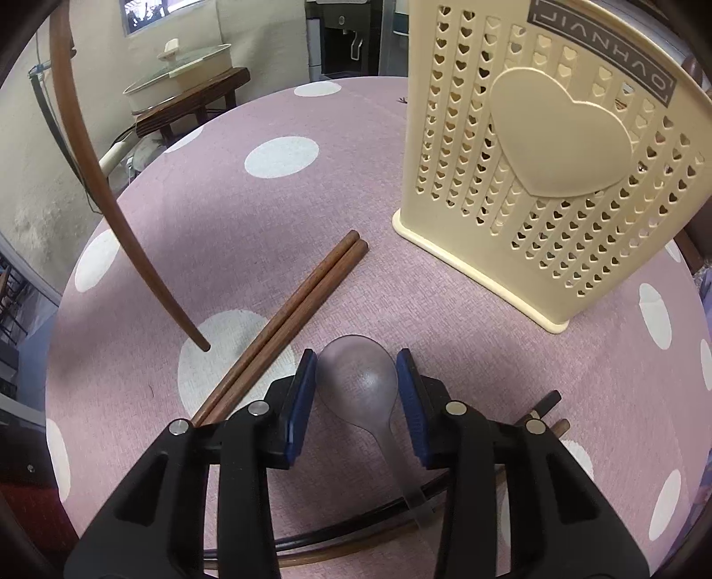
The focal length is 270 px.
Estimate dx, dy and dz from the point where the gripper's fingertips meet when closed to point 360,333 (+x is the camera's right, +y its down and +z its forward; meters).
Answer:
(0.001, -0.013, 0.007)

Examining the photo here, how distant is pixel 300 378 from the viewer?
9.7cm

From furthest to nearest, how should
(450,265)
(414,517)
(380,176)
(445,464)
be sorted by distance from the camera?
(380,176), (450,265), (414,517), (445,464)

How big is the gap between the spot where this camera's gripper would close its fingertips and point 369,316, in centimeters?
2.5

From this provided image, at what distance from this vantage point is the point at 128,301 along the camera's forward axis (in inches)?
5.69

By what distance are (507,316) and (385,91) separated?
338 mm

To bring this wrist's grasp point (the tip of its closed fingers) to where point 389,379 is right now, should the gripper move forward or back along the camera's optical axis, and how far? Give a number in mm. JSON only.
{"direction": "back", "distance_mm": 20}

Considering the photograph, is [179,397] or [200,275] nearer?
[179,397]

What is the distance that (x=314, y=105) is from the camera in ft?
0.930

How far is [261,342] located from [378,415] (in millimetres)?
66

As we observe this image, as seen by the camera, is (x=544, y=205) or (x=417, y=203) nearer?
(x=544, y=205)

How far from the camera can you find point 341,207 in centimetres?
18.3

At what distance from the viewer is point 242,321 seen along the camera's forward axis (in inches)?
5.48

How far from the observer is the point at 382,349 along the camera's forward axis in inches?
4.84

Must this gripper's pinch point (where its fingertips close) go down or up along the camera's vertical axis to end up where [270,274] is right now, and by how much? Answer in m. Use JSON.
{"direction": "up", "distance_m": 0.044}

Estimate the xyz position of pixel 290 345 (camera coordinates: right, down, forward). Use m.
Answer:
(-0.033, 0.029, 0.133)

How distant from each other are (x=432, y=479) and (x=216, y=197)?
238 mm

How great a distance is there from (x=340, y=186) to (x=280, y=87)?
938mm

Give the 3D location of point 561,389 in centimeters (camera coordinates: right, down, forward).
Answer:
(11.7, 5.8, 11.5)

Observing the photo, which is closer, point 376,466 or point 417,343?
point 376,466

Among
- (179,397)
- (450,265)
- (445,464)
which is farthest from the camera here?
(450,265)

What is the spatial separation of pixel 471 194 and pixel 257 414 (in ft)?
0.393

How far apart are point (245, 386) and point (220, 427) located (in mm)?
52

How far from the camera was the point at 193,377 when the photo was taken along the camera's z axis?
0.400ft

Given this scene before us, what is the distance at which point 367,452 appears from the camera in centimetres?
10.6

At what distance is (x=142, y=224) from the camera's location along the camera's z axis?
0.184 meters

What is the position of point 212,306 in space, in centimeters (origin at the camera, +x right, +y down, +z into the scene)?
(-8.4, 1.1, 14.4)
